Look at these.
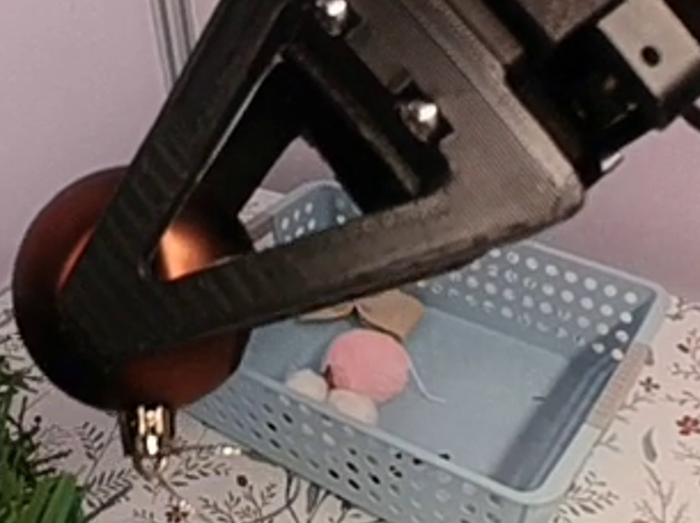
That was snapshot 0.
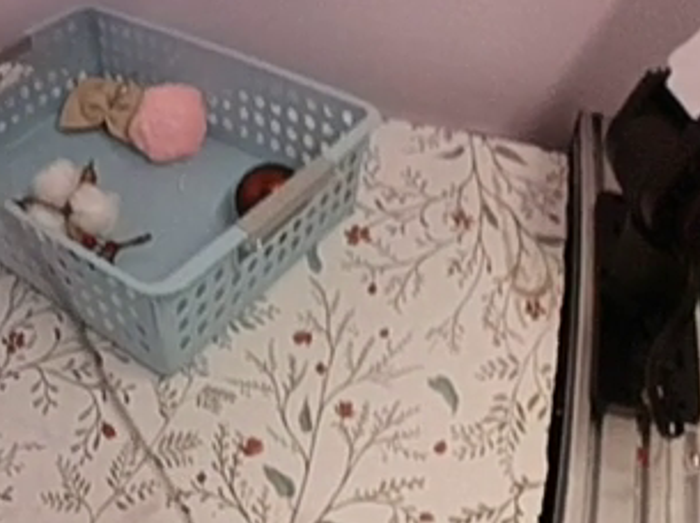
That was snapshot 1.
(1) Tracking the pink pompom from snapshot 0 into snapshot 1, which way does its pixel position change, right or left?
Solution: left
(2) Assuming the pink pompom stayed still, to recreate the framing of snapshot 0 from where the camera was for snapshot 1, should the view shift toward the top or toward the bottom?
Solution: toward the top
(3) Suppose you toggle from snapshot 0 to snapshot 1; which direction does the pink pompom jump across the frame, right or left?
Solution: left
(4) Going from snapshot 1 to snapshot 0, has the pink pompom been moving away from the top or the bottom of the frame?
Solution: the top
